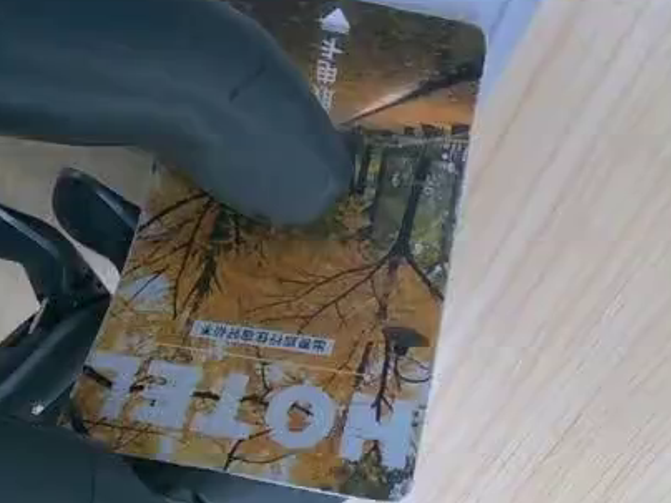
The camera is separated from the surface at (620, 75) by 0.161 metres.
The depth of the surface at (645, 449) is 0.205 metres.
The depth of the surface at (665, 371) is 0.194 metres.
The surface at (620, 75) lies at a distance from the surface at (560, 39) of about 0.017 metres.
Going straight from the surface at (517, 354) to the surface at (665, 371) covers 0.044 metres.
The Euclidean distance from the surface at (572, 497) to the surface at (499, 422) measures 0.039 metres.
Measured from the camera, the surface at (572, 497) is 0.209 metres away.
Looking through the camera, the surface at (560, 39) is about 0.155 metres away.
